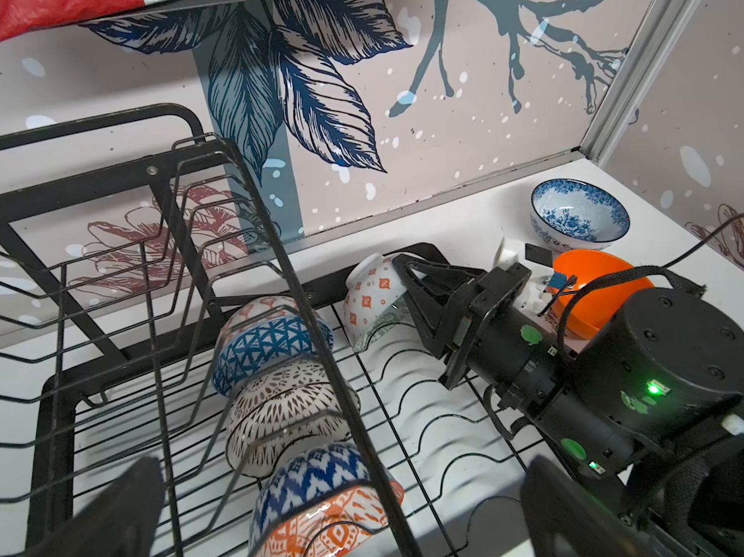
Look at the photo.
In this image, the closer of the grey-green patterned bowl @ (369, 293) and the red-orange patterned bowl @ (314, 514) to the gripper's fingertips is the red-orange patterned bowl.
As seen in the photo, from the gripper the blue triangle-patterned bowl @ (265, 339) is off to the left.
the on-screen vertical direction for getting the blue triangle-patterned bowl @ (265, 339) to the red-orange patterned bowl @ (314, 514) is down
